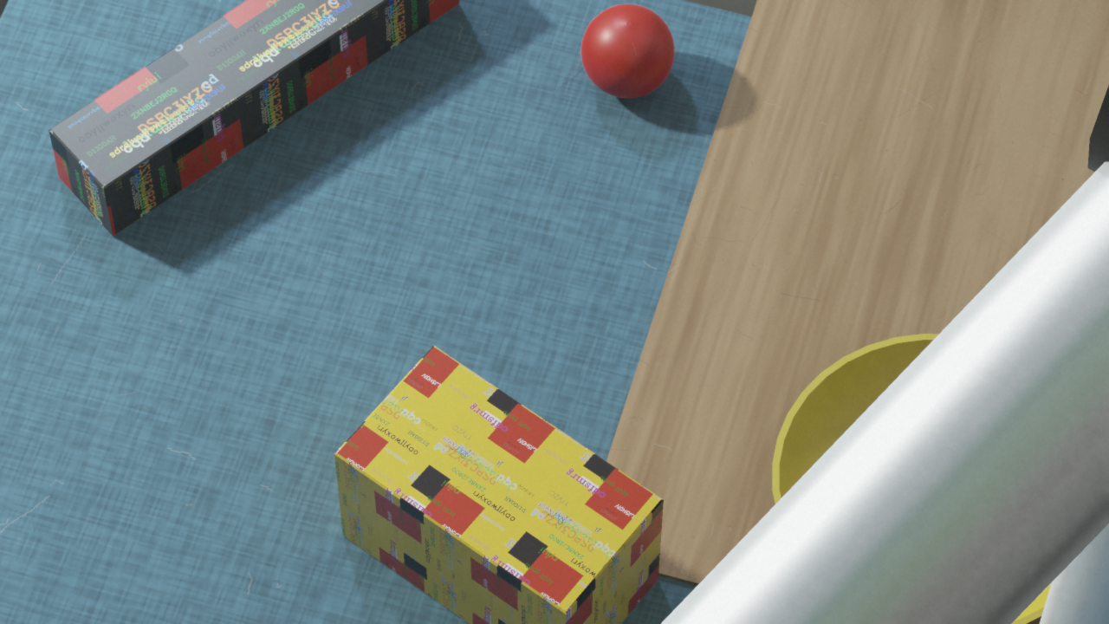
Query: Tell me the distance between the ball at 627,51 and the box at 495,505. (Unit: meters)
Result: I get 0.26 m.
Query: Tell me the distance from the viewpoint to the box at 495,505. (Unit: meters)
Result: About 1.42 m from the camera.
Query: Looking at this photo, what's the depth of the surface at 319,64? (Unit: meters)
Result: The camera is 1.59 m from the surface at 319,64.
